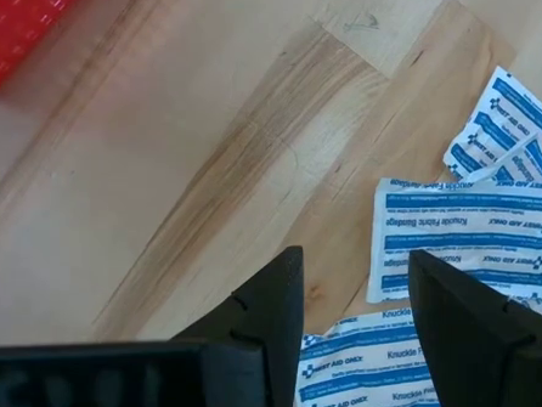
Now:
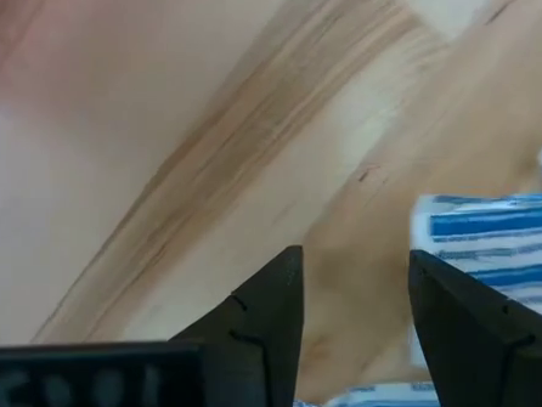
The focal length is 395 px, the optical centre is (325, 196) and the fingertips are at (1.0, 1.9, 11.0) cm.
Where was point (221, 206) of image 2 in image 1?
[242, 194]
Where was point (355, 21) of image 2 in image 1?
[326, 66]
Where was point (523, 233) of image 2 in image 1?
[444, 210]
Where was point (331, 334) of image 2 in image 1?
[324, 280]
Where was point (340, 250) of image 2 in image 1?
[327, 219]
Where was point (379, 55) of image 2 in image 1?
[343, 87]
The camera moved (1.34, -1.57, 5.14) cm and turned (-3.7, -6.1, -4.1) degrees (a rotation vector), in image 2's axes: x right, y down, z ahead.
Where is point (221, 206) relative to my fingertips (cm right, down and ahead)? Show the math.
Same point in image 1: (242, 194)
Lens distortion: small
Corrected for the turn = (242, 194) rotated by (3.7, 6.1, 4.1) degrees = (286, 164)
Parallax in x = 286 - 221 = 65 px
Pixels from centre = 286 - 325 = -39 px
Depth = (focal length · move right - pixels from centre · move ahead) / parallax = (395 · 1.34 - (-39) · 5.14) / 65 = (529.3 - (-200.46)) / 65 = 729.76 / 65 = 11.2 cm
Right of the camera = (x - centre x) · depth / focal length = (221 - 325) · 11.2 / 395 = -2.9 cm
Down from the camera = (y - centre y) · depth / focal length = (206 - 196) · 11.2 / 395 = 0.3 cm
From the fingertips = (right, down, depth) - fingertips = (-2.9, 0.3, 11.2) - (1.0, 1.9, 11.0) = (-3.9, -1.6, 0.2) cm
Between the fingers? maybe
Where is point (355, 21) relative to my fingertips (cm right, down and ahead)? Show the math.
Same point in image 1: (326, 66)
Lens distortion: small
Corrected for the turn = (326, 66) rotated by (3.7, 6.1, 4.1) degrees = (379, 38)
Parallax in x = 379 - 355 = 24 px
Pixels from centre = 379 - 325 = 54 px
Depth = (focal length · move right - pixels from centre · move ahead) / parallax = (395 · 1.34 - 54 · 5.14) / 24 = (529.3 - 277.56) / 24 = 251.74 / 24 = 10.5 cm
Right of the camera = (x - centre x) · depth / focal length = (355 - 325) · 10.5 / 395 = 0.8 cm
Down from the camera = (y - centre y) · depth / focal length = (21 - 196) · 10.5 / 395 = -4.7 cm
From the fingertips = (right, down, depth) - fingertips = (0.8, -4.7, 10.5) - (1.0, 1.9, 11.0) = (-0.2, -6.6, -0.5) cm
Between the fingers? no
